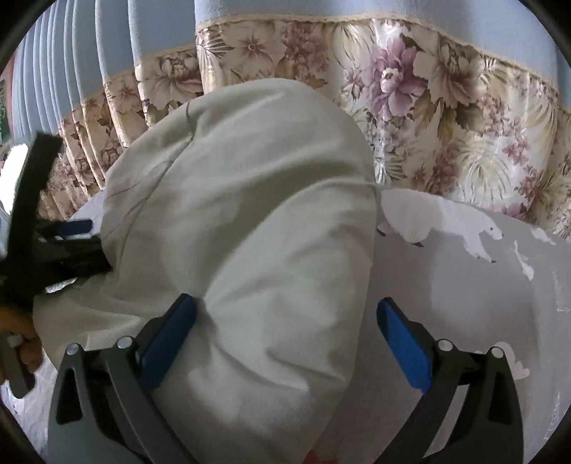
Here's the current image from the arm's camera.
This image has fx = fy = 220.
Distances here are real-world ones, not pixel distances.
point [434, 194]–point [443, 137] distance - 12.8 centimetres
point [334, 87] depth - 30.0 centimetres
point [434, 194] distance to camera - 36.5 centimetres
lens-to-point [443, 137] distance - 27.3 centimetres
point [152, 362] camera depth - 6.2 centimetres
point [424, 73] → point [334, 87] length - 15.6 centimetres
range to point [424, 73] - 18.6 centimetres
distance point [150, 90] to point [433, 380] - 51.5 centimetres
